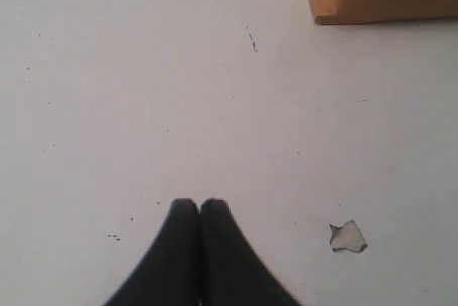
what is distance of the small torn scrap to the camera
Answer:
29.6 centimetres
How wide is the small torn scrap, so I know how far to open the claw?
Answer:
1.9 centimetres
